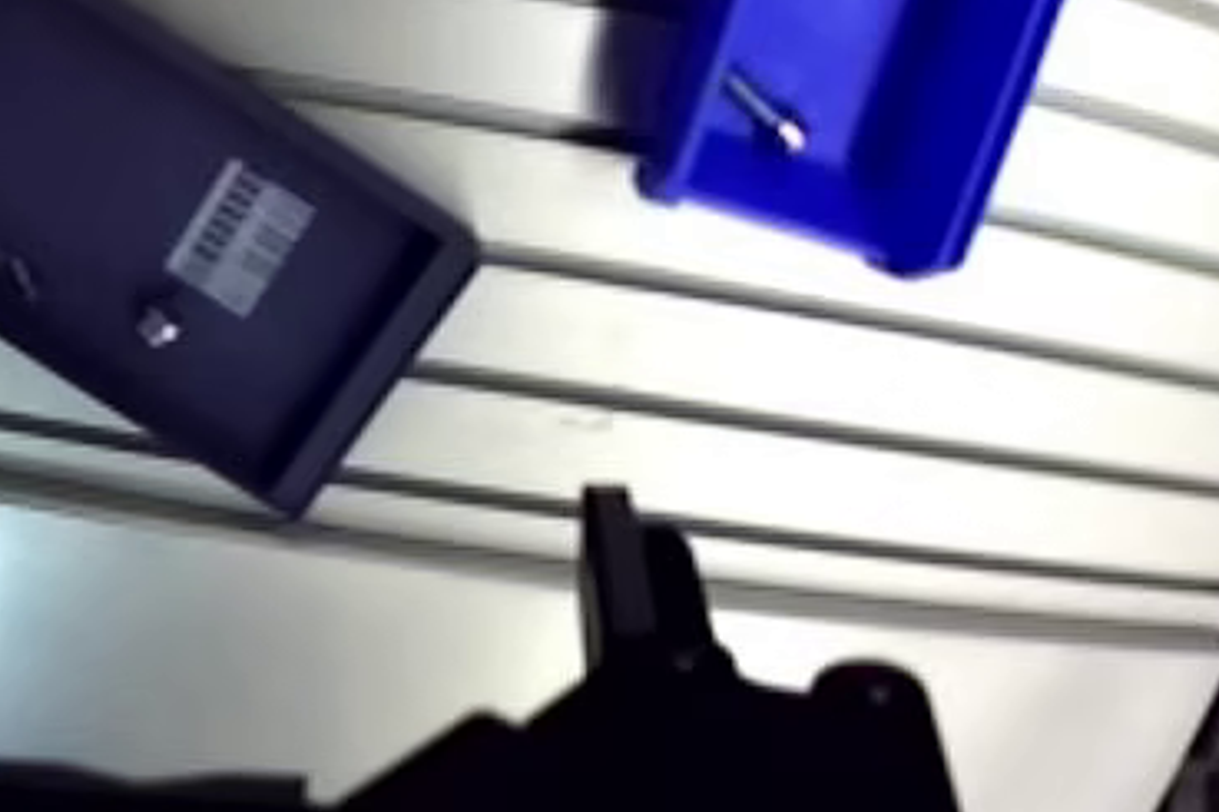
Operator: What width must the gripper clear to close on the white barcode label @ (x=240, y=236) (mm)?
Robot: 35 mm.
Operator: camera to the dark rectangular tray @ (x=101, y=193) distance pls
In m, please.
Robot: 0.450 m.
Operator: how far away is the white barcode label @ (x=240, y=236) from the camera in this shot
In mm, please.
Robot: 456 mm.
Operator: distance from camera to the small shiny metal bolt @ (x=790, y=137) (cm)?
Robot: 43.8 cm.
